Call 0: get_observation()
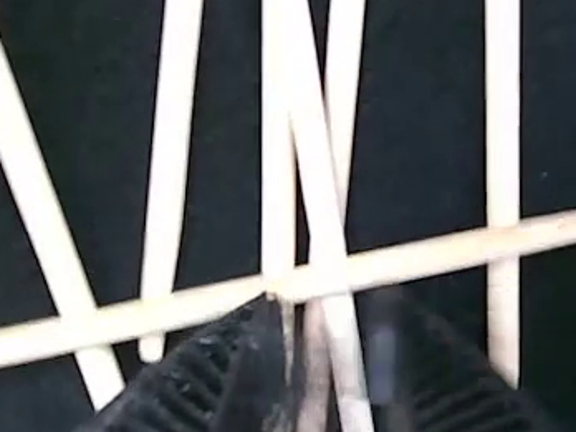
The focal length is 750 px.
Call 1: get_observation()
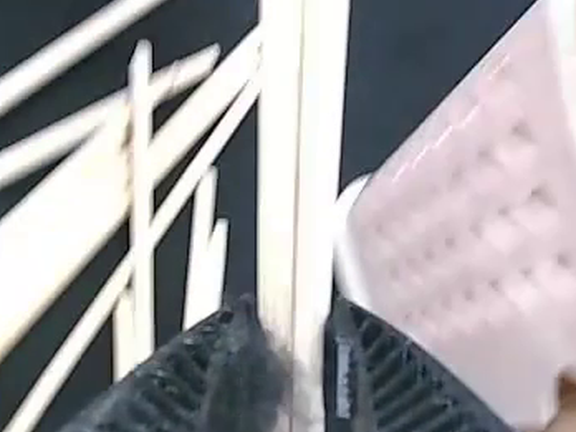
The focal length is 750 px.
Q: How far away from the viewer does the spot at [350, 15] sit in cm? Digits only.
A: 31.7
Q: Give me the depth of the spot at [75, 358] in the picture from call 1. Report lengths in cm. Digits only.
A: 25.6
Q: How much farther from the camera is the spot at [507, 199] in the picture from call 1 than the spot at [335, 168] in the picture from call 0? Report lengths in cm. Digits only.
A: 5.4
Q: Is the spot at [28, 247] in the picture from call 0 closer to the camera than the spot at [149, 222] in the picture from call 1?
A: yes
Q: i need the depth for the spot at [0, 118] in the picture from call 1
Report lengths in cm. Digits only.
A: 27.3
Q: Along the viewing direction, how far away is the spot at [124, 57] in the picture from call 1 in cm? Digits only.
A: 28.9
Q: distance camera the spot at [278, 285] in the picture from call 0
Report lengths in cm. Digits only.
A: 12.9
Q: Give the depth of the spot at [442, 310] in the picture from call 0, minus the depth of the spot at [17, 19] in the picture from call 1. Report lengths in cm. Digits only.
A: -14.9
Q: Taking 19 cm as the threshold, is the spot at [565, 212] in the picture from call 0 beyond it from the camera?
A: no
